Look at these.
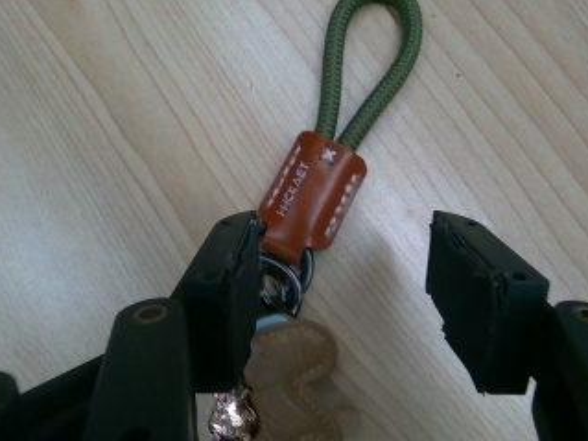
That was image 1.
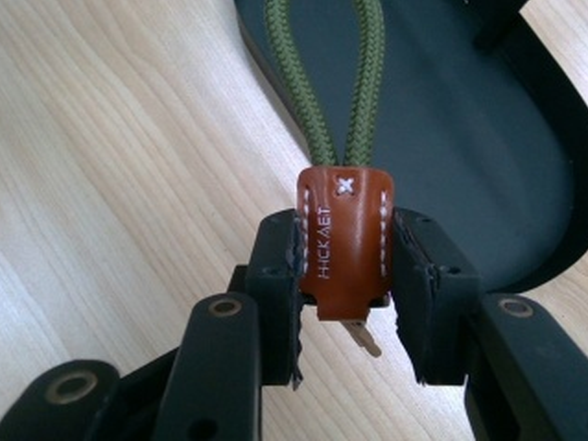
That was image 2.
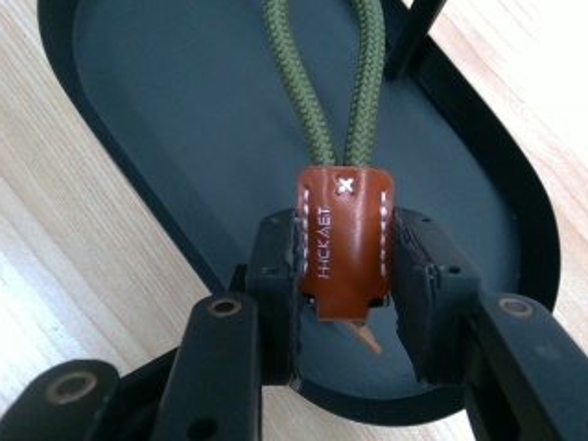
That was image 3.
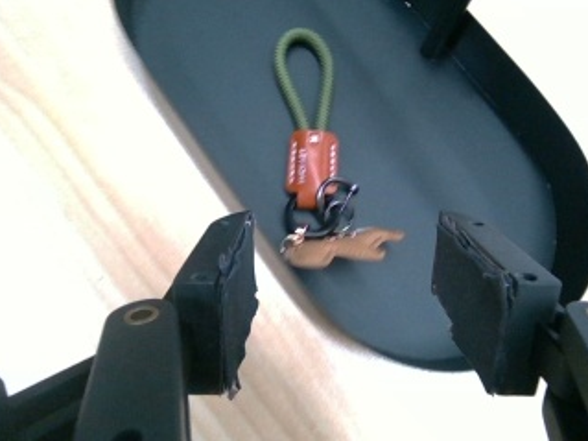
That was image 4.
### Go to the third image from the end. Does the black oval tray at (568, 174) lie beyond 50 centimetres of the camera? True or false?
false

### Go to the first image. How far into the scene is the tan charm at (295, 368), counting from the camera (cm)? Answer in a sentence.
The tan charm at (295, 368) lies at roughly 11.8 centimetres from the camera.

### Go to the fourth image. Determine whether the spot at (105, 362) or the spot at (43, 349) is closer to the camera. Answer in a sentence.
When the spot at (105, 362) and the spot at (43, 349) are compared by distance to the camera, the closer is the spot at (105, 362).

